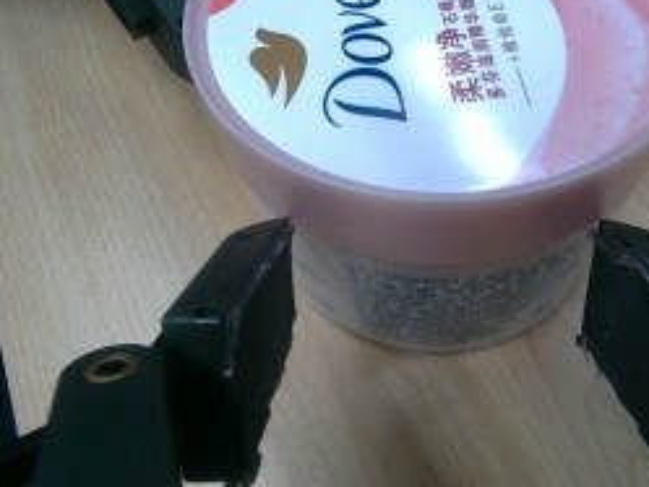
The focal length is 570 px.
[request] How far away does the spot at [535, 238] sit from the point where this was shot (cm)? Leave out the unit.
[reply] 8.3
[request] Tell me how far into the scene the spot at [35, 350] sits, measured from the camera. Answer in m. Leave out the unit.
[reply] 0.158
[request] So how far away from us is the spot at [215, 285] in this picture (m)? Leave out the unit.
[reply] 0.077
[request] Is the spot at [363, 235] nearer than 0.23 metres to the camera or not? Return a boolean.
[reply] True
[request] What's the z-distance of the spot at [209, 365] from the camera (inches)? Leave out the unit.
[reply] 2.8
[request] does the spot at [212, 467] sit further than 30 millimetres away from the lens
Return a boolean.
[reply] True
